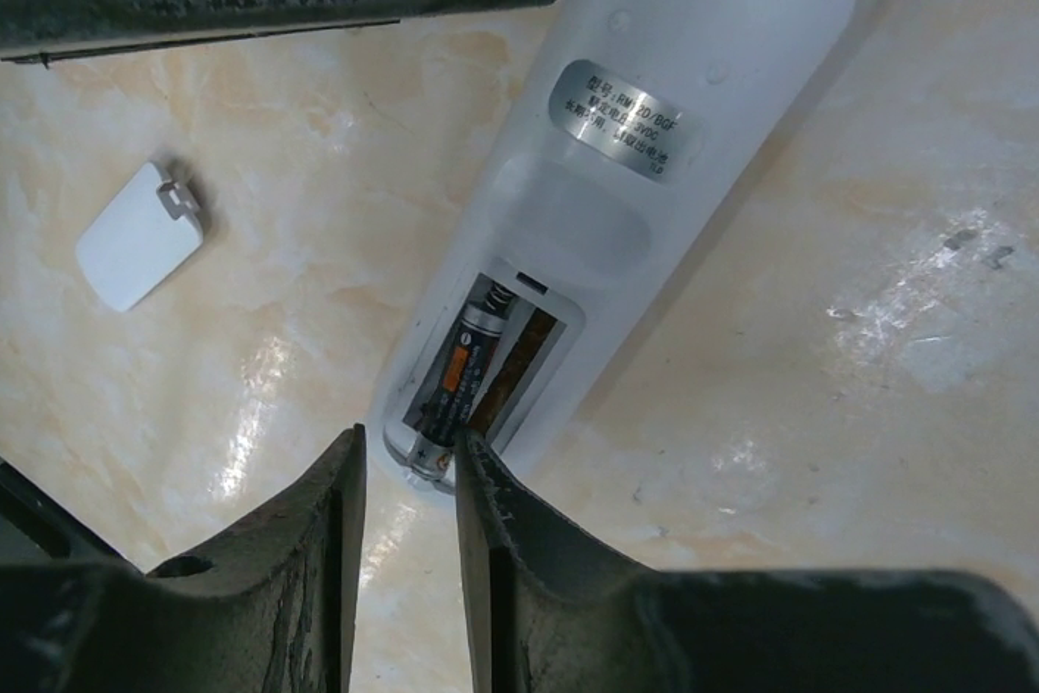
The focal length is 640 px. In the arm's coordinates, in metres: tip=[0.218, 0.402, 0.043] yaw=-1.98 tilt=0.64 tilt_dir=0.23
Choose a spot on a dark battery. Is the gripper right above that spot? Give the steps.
Dark battery: at (461, 380)
Spot straight below the gripper: (423, 425)
Error right in the picture ≈ 0.010 m
Error up in the picture ≈ 0.014 m
Picture right, in the arm's axes = (cos(yaw), sin(yaw)) = (cos(-1.98), sin(-1.98)) = (-0.398, -0.917)
Picture up, in the arm's axes = (-sin(yaw), cos(yaw)) = (0.917, -0.398)
Move = error right × picture right + error up × picture up = 0.010 × (-0.398, -0.917) + 0.014 × (0.917, -0.398) = (0.009, -0.015) m
New position = tip + move = (0.218, 0.402) + (0.009, -0.015) = (0.227, 0.387) m
Distance to move = √(0.009² + (-0.015)²) = 0.017 m
Lined up (within 0.02 m)? 0.017 < 0.02, so yes
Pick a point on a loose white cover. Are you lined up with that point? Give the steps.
Loose white cover: at (139, 237)
Spot straight below the gripper: (423, 425)
Error right in the picture ≈ -0.098 m
Error up in the picture ≈ 0.036 m
Picture right, in the arm's axes = (cos(yaw), sin(yaw)) = (cos(-1.98), sin(-1.98)) = (-0.398, -0.917)
Picture up, in the arm's axes = (-sin(yaw), cos(yaw)) = (0.917, -0.398)
Move = error right × picture right + error up × picture up = -0.098 × (-0.398, -0.917) + 0.036 × (0.917, -0.398) = (0.072, 0.076) m
New position = tip + move = (0.218, 0.402) + (0.072, 0.076) = (0.290, 0.478) m
Distance to move = √(0.072² + 0.076²) = 0.105 m
Lined up (within 0.02 m)? 0.105 ≥ 0.02, so no
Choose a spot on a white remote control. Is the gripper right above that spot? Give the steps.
White remote control: at (607, 214)
Spot straight below the gripper: (423, 425)
Error right in the picture ≈ 0.038 m
Error up in the picture ≈ 0.055 m
Picture right, in the arm's axes = (cos(yaw), sin(yaw)) = (cos(-1.98), sin(-1.98)) = (-0.398, -0.917)
Picture up, in the arm's axes = (-sin(yaw), cos(yaw)) = (0.917, -0.398)
Move = error right × picture right + error up × picture up = 0.038 × (-0.398, -0.917) + 0.055 × (0.917, -0.398) = (0.035, -0.057) m
New position = tip + move = (0.218, 0.402) + (0.035, -0.057) = (0.253, 0.345) m
Distance to move = √(0.035² + (-0.057)²) = 0.067 m
Lined up (within 0.02 m)? 0.067 ≥ 0.02, so no
